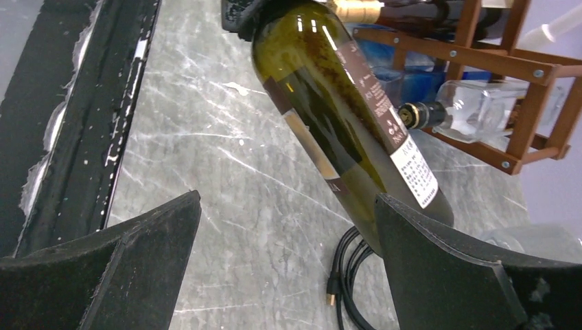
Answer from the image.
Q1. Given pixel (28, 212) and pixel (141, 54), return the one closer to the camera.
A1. Pixel (28, 212), I think.

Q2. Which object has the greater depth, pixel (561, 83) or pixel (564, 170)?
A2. Probably pixel (564, 170).

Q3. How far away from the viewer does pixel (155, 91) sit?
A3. That's 37.9 cm.

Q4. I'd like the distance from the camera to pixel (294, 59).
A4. 19.7 cm, roughly.

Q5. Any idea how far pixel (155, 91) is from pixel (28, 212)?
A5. Looks like 18.6 cm.

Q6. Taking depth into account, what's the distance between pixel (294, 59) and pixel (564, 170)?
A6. ~60.7 cm

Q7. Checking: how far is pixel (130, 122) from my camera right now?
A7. Depth: 35.5 cm.

